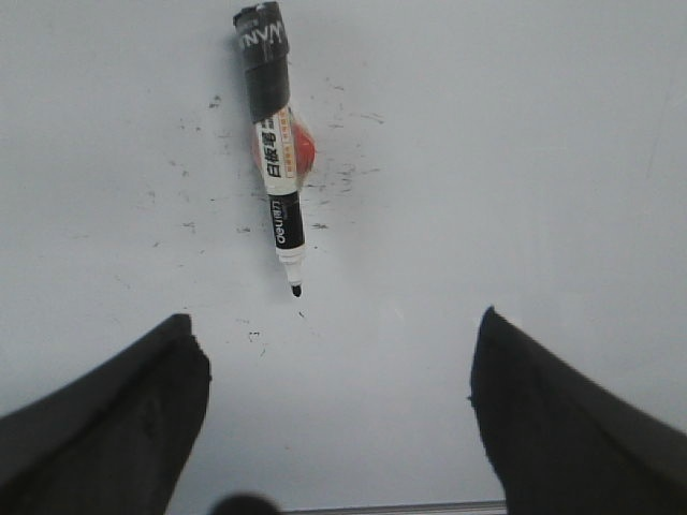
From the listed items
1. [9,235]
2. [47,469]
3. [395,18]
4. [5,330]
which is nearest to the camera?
[47,469]

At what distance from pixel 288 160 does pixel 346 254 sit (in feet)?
0.236

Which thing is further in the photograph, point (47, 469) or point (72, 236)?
point (72, 236)

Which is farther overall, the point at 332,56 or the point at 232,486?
the point at 232,486

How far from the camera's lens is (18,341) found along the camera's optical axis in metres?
0.305

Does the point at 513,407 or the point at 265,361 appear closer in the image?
the point at 513,407

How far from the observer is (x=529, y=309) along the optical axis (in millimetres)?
309

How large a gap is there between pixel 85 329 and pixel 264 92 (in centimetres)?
18.0

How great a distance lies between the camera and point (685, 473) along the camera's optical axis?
0.206ft

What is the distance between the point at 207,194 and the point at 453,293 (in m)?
0.147

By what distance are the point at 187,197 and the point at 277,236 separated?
0.182 ft

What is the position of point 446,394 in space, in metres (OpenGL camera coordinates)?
(0.064, -0.101, -0.334)

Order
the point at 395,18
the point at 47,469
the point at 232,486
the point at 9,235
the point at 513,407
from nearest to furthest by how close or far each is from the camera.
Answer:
1. the point at 47,469
2. the point at 513,407
3. the point at 395,18
4. the point at 9,235
5. the point at 232,486

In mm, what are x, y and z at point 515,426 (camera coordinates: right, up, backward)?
(31, -35, -97)

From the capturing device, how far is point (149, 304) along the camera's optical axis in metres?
0.297

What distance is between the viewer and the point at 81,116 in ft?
0.830

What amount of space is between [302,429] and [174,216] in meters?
0.163

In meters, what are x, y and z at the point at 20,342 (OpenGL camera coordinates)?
(-0.186, -0.063, -0.305)

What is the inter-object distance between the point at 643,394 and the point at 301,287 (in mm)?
233

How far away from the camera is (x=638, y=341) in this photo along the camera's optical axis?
12.73 inches

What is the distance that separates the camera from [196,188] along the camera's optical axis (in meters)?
0.270

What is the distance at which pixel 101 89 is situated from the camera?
248 mm

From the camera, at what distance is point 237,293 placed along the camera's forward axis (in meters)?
0.297
